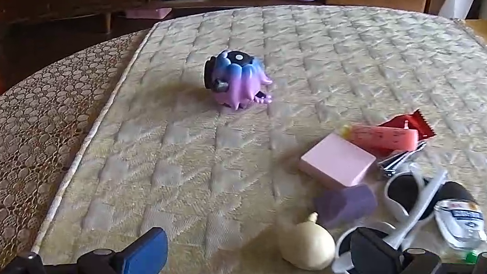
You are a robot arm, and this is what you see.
the pink square box - width: 4.4 cm
